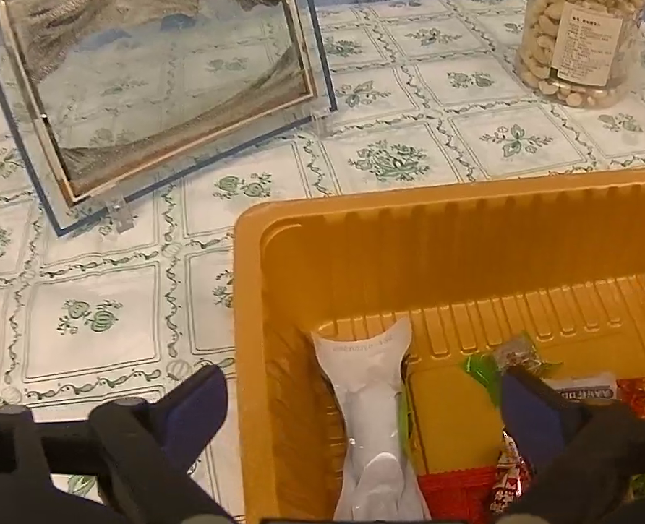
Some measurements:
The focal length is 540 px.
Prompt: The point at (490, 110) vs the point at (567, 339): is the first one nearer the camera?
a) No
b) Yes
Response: a

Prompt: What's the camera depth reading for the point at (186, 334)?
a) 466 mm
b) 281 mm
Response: b

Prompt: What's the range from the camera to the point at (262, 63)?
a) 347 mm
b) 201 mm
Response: a

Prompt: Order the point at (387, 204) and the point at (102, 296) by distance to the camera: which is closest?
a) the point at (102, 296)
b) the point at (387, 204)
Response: b

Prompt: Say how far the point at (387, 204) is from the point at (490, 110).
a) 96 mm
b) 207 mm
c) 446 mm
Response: b

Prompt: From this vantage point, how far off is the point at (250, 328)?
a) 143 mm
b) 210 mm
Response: b

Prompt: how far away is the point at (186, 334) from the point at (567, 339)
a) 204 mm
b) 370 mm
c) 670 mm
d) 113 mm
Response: a

